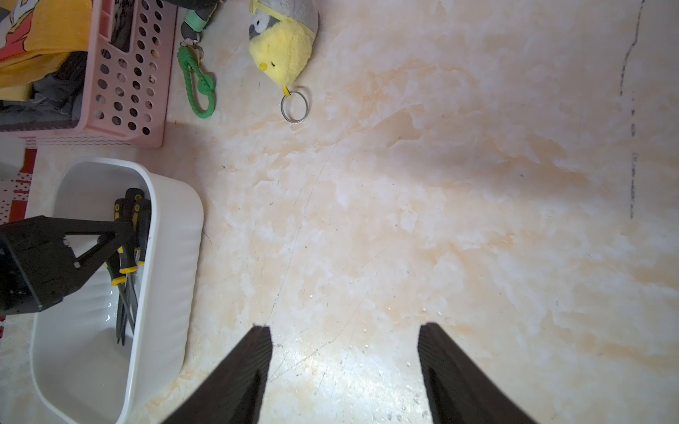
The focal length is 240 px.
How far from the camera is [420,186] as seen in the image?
0.686ft

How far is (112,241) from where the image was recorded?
0.26 meters

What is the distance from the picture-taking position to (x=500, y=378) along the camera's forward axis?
0.18m

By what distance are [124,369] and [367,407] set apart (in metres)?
0.30

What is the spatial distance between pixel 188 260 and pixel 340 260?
16.7 cm

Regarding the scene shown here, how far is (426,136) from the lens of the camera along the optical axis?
8.27 inches

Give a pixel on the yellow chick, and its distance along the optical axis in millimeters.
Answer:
(283, 48), 212 millimeters

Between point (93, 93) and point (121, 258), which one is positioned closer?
point (93, 93)

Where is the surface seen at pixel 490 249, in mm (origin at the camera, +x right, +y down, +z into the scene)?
(119, 30, 190)

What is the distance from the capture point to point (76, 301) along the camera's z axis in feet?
0.94

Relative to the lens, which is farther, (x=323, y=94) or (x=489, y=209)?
(x=323, y=94)

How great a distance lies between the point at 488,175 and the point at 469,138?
1.28 inches

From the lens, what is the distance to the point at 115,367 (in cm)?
28.7

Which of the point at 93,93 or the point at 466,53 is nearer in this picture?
the point at 466,53

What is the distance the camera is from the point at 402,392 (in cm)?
20.3

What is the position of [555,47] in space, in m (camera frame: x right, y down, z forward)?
(0.167, -0.118, 0.184)

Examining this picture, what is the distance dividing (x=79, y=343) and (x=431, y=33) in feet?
1.66

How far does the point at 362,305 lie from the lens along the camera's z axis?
218 mm
